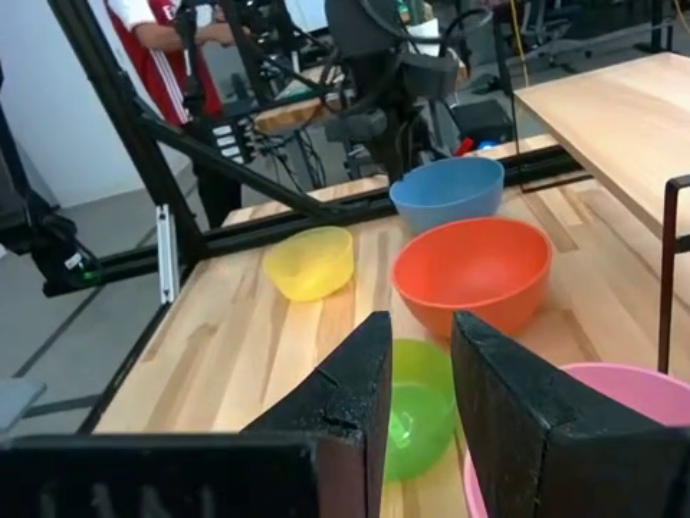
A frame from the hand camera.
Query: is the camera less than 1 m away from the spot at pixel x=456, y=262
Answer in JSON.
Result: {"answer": true}
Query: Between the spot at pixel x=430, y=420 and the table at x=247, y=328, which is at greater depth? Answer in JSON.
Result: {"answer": "table at x=247, y=328"}
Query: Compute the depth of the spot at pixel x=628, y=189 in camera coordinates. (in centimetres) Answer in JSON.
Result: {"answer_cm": 30.4}
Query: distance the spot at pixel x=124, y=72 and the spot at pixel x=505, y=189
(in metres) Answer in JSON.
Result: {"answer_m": 0.557}
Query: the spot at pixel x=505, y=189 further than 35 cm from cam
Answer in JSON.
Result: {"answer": true}
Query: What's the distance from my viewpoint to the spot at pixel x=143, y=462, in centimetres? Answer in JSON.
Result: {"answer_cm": 3.5}
